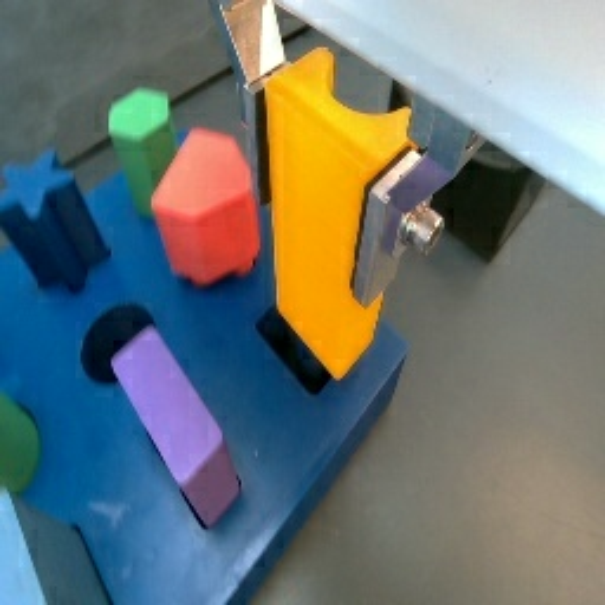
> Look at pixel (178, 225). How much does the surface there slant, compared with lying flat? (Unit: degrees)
89
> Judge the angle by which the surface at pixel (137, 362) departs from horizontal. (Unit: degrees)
2
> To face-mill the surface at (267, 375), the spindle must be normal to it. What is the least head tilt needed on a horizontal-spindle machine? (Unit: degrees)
86
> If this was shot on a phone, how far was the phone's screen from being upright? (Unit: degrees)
53
